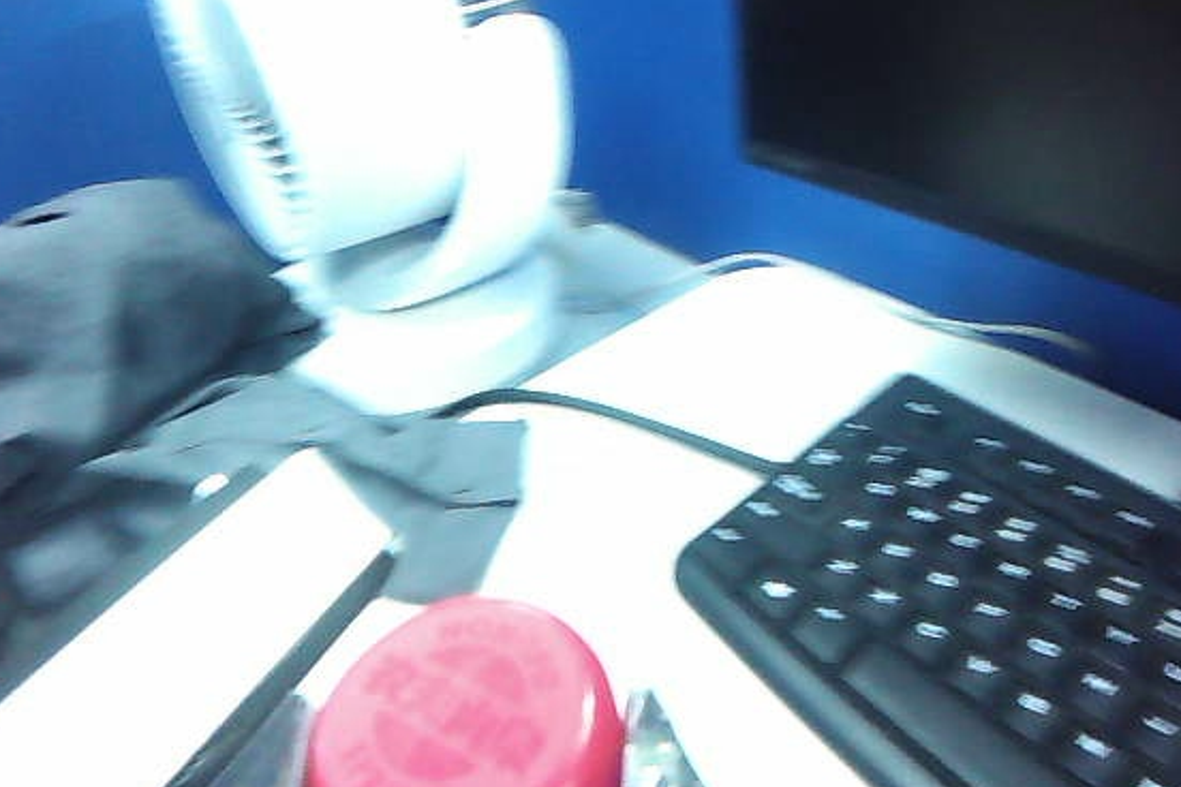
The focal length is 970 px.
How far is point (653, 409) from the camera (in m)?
0.49
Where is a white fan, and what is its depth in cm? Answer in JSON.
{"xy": [379, 103], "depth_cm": 46.6}
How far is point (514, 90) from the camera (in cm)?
48.8
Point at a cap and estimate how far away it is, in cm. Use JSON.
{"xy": [467, 749], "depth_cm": 8.5}
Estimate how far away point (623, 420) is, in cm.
47.7
